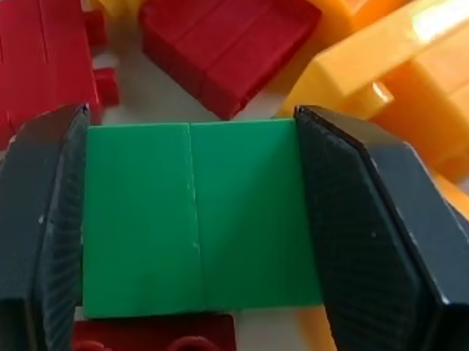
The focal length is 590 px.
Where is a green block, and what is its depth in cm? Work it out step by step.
Pixel: (204, 208)
Endpoints: (193, 123), (202, 312)
Apparent size = √((202 - 193)² + (312 - 123)²) = 189 px
Physical size ≈ 3.1 cm
Distance from the camera = focal length · physical size / apparent size = 590 · 3.1 / 189 = 9.7 cm
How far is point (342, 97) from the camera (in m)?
0.10
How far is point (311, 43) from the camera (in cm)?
13.6
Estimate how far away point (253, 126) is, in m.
0.10
